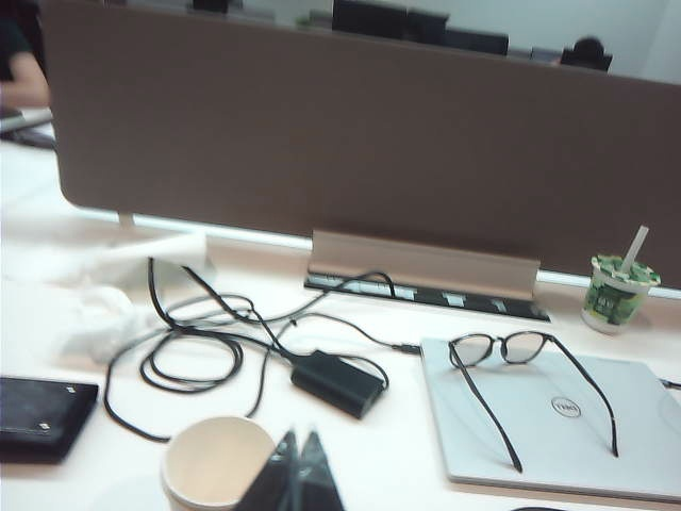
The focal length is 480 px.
The distance from the camera to pixel column 282, row 84 is 28 in.
The estimated depth of pixel column 609, row 143 from the camera is 29 in.
The image puts the pale paper cup @ column 212, row 460 at a depth of 14 in.
In the comparison between pixel column 661, row 287 and pixel column 355, row 426, the closer to the camera is pixel column 355, row 426.
The depth of pixel column 52, row 178 is 38 in.
Pixel column 177, row 394 sits 19 in from the camera.
